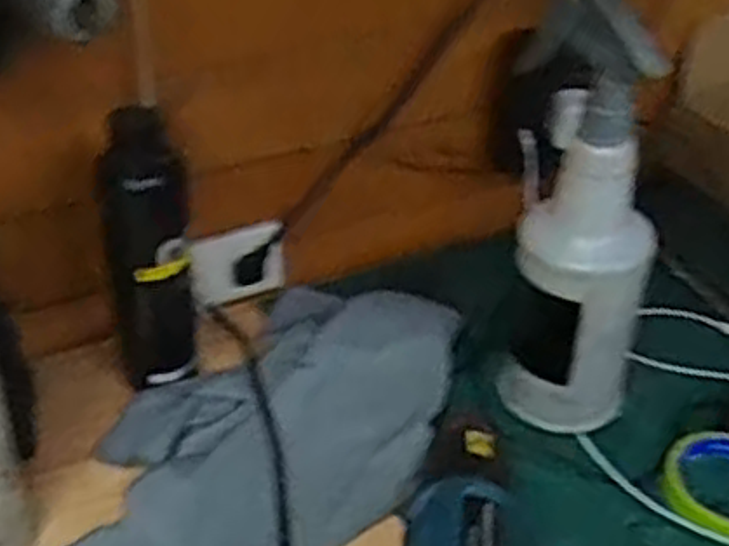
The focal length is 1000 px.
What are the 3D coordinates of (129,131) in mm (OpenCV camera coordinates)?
(-151, -91, 638)

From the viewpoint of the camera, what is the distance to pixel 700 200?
0.909 meters

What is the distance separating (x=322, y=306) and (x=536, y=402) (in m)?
0.198

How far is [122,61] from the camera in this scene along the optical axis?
2.242 ft

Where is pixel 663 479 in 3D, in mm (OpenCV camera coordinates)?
(197, 137, 685)

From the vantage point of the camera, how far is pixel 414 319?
30.86 inches

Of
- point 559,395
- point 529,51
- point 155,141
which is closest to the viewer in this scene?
point 155,141

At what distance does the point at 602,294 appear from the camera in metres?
0.645

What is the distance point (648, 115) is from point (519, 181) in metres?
0.118

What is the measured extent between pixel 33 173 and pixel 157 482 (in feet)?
0.782

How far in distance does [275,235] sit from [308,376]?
17.3 cm

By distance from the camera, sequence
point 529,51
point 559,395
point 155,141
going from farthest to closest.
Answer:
point 529,51 > point 559,395 > point 155,141

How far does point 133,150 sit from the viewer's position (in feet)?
2.117

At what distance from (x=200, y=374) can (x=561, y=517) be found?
0.275 meters

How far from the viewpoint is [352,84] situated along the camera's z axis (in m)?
0.856

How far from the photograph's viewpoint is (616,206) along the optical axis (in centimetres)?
63.2

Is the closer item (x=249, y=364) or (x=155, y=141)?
(x=155, y=141)

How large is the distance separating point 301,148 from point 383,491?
12.43 inches

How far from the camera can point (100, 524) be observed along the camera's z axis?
2.111 ft

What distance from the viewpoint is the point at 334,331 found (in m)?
0.766

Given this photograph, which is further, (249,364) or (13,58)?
(249,364)

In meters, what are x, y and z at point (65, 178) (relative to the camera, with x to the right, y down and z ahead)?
(-0.216, -0.069, 0.711)

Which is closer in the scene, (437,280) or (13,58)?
(13,58)
